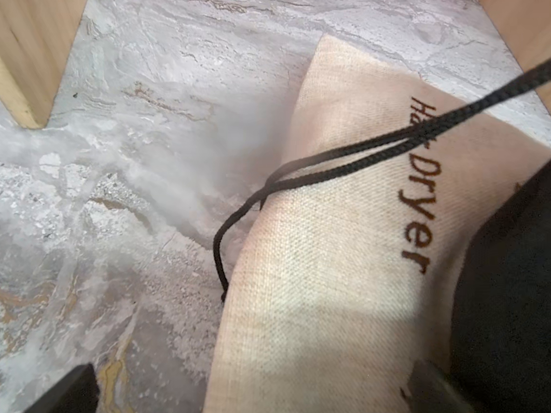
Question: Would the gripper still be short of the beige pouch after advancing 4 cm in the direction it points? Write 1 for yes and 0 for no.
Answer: 0

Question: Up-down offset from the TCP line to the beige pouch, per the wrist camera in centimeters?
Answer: 0.9 up

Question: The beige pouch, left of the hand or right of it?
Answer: right

